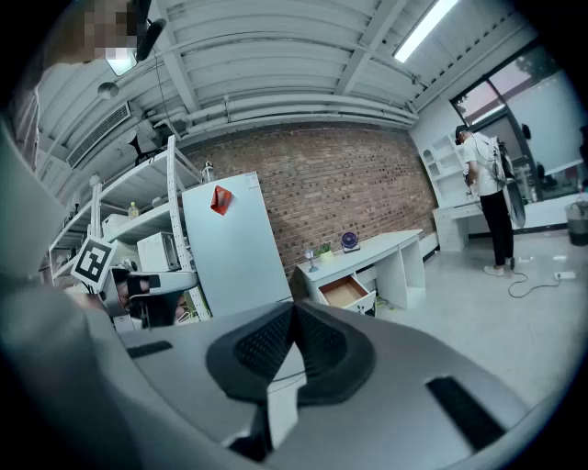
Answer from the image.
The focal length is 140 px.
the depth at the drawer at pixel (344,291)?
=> 0.99 m
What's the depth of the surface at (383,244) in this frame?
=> 1.11 m
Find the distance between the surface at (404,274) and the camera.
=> 1.04 m
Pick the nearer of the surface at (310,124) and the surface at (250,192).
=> the surface at (250,192)
